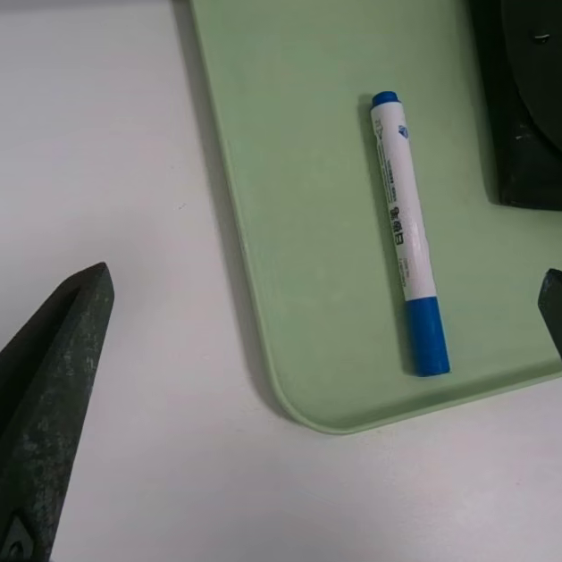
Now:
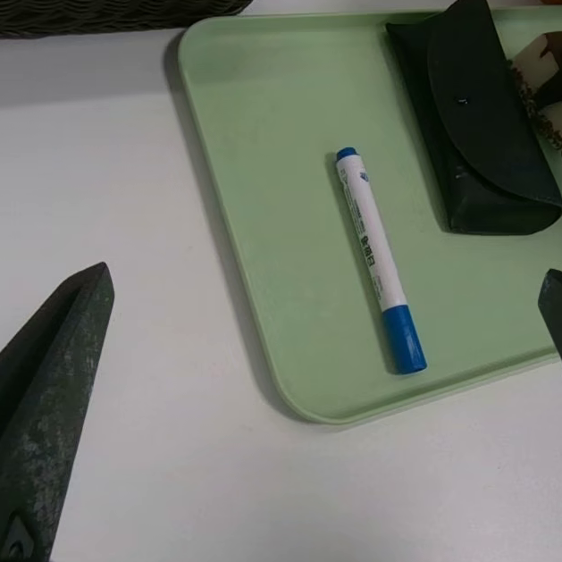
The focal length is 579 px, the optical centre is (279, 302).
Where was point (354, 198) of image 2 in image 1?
[387, 158]
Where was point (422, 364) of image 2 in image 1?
[445, 367]
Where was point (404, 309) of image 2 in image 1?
[432, 301]
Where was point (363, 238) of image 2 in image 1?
[393, 209]
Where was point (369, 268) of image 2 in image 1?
[396, 247]
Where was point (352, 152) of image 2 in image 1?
[392, 98]
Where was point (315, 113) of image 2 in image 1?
[352, 41]
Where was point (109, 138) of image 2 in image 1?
[93, 61]
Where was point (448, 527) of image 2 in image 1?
[450, 551]
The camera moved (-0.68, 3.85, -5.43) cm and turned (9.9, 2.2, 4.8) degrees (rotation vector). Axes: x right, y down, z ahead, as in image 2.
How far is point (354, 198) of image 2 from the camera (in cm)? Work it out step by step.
In image 1: (387, 158)
Lens distortion: small
With the camera's turn undone = (387, 158) rotated by (-9.9, -2.2, -4.8) degrees = (354, 254)
Disparity in y = 254 − 198 = 56 px
Pixels from centre = 254 − 302 = -48 px
Depth = (focal length × move down − pixels from centre × move ahead) ÷ disparity = (579 × 3.85 − (-48) × (-5.43)) ÷ 56 = (2229.15 − 260.64) ÷ 56 = 1968.51 ÷ 56 = 35.2 cm
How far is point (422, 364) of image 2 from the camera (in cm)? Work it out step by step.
In image 1: (445, 367)
Lens distortion: small
With the camera's turn undone = (445, 367) rotated by (-9.9, -2.2, -4.8) degrees = (435, 456)
Disparity in y = 456 − 364 = 92 px
Pixels from centre = 456 − 302 = 154 px
Depth = (focal length × move down − pixels from centre × move ahead) ÷ disparity = (579 × 3.85 − 154 × (-5.43)) ÷ 92 = (2229.15 − (-836.22)) ÷ 92 = 3065.37 ÷ 92 = 33.3 cm
